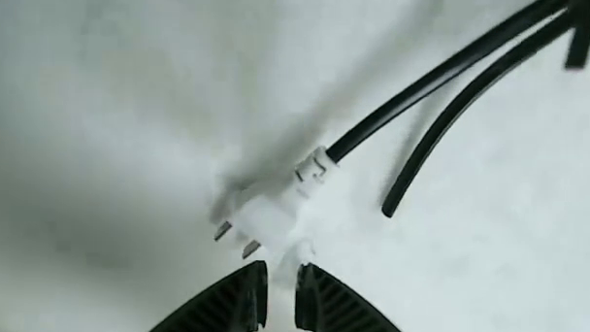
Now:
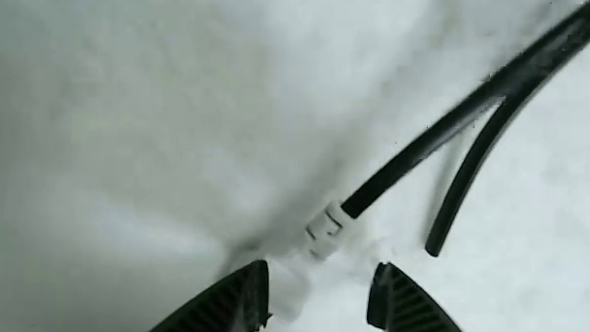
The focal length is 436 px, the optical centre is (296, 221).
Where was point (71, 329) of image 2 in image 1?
[66, 240]
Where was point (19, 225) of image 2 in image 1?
[36, 138]
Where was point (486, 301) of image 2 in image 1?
[429, 263]
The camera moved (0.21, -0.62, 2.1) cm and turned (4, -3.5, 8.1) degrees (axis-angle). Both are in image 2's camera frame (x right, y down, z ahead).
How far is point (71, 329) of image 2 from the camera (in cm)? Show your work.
Same point in image 1: (66, 240)
Lens distortion: small
Without the rotation = (66, 240) rotated by (-4, 3.5, -8.1) degrees = (104, 299)
Disparity in x = 104 − 71 = 33 px
Pixels from centre = 104 − 296 = -192 px
Depth = (focal length × move right − pixels from centre × move ahead) / disparity = (436 × 0.21 − (-192) × 2.1) / 33 = (91.56 − (-403.2)) / 33 = 494.76 / 33 = 15.0 cm
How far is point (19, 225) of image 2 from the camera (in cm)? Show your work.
Same point in image 1: (36, 138)
Lens distortion: small
Without the rotation = (36, 138) rotated by (-4, 3.5, -8.1) degrees = (66, 205)
Disparity in x = 66 − 19 = 47 px
Pixels from centre = 66 − 296 = -230 px
Depth = (focal length × move right − pixels from centre × move ahead) / disparity = (436 × 0.21 − (-230) × 2.1) / 47 = (91.56 − (-483)) / 47 = 574.56 / 47 = 12.2 cm
